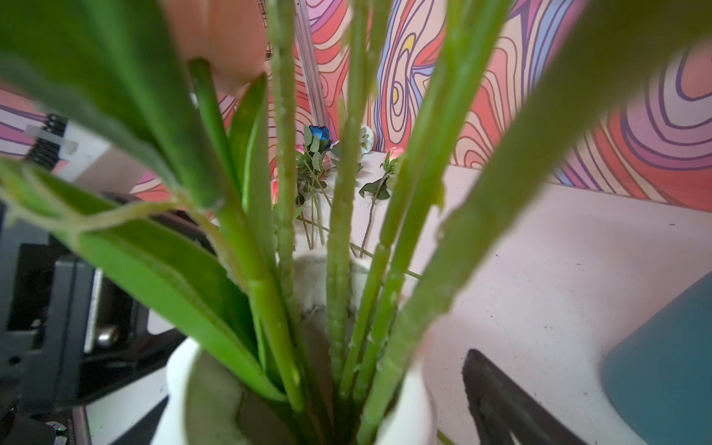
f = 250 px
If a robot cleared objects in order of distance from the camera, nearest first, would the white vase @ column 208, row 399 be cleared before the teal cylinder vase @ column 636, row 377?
yes
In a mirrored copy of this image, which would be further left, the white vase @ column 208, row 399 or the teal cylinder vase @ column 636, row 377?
the teal cylinder vase
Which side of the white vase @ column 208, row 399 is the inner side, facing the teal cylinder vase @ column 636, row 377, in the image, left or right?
right
